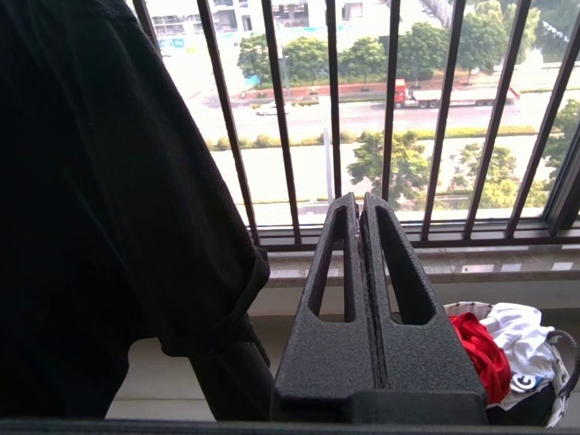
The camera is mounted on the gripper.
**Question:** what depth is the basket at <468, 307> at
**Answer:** 939 millimetres

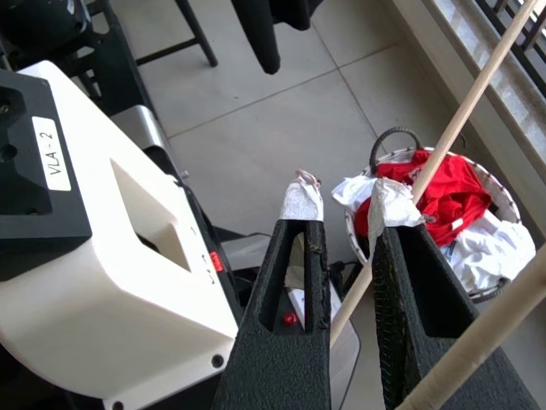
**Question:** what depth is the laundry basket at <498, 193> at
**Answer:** 984 millimetres

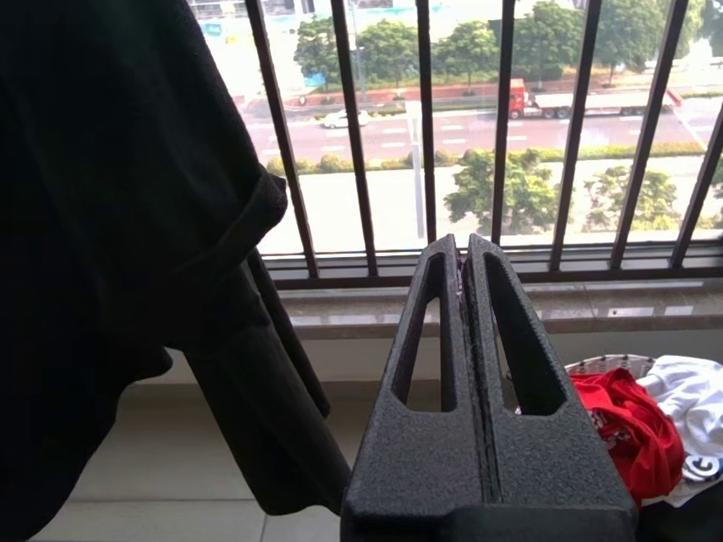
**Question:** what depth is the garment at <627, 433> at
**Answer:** 686 millimetres

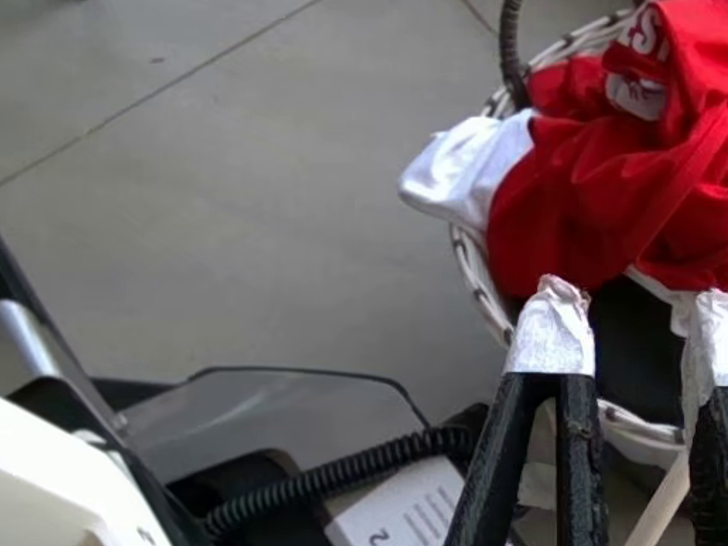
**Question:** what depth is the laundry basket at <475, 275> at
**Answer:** 615 millimetres

